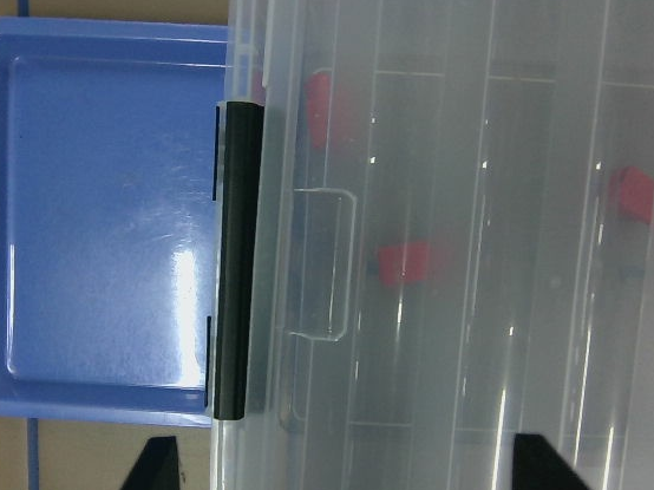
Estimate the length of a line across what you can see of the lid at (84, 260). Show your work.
Physical size ≈ 33.3 cm
Opposite edges: (77, 418), (96, 22)
Size in the image = sqrt((96 - 77)^2 + (418 - 22)^2) = 396 px
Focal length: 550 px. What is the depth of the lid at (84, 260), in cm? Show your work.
Distance = focal length * physical size / size in the image = 550 * 33.3 / 396 = 46.2 cm
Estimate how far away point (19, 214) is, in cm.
47.7
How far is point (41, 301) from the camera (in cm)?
48.2
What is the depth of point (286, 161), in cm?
30.8
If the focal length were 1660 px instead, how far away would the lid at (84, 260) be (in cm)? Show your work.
Distance = focal length * physical size / size in the image = 1660 * 33.3 / 396 = 139.6 cm
